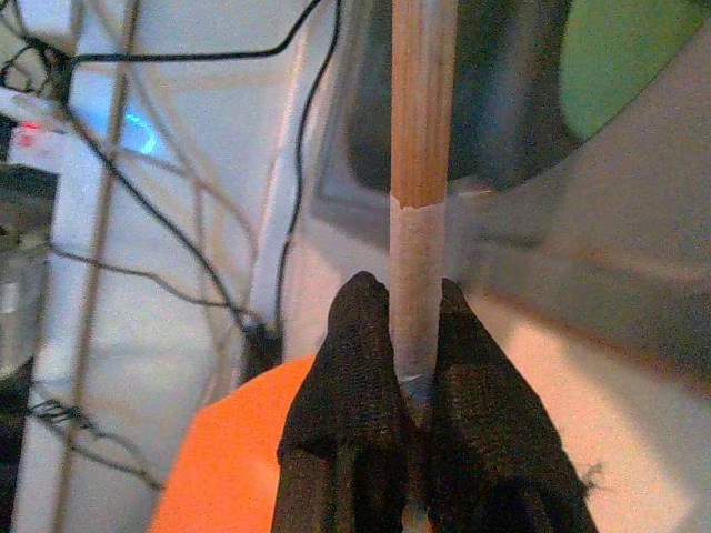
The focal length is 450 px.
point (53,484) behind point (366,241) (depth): 18 centimeters
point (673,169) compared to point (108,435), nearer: point (673,169)
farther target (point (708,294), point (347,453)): point (708,294)
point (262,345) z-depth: 49 centimeters
